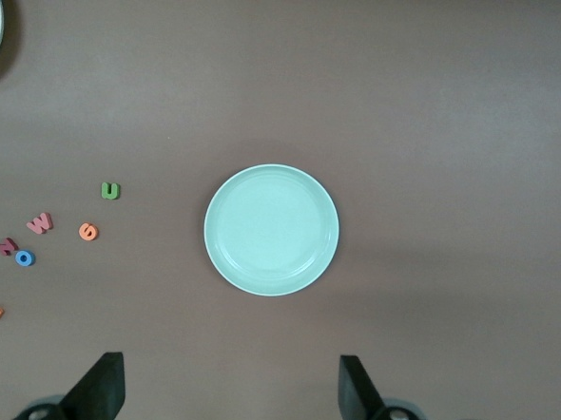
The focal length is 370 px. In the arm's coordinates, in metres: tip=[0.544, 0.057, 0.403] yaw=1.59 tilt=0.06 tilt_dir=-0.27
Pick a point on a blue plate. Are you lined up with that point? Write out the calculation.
Blue plate: pixel (272, 222)
Going straight down, the gripper lands at: (254, 222)
Gap right in the picture ≈ 0.028 m
Gap up in the picture ≈ -0.001 m
Picture right, in the arm's axes = (cos(yaw), sin(yaw)) = (cos(1.59), sin(1.59)) = (-0.019, 1.000)
Picture up, in the arm's axes = (-sin(yaw), cos(yaw)) = (-1.000, -0.019)
Move = gap right × picture right + gap up × picture up = 0.028 × (-0.019, 1.000) + (-0.001) × (-1.000, -0.019) = (0.000, 0.028) m
Target = tip + move = (0.544, 0.057) + (0.000, 0.028) = (0.544, 0.085) m
Length of the move = √(0.000² + 0.028²) = 0.028 m
Lined up (within 0.02 m)? 0.028 ≥ 0.02, so no
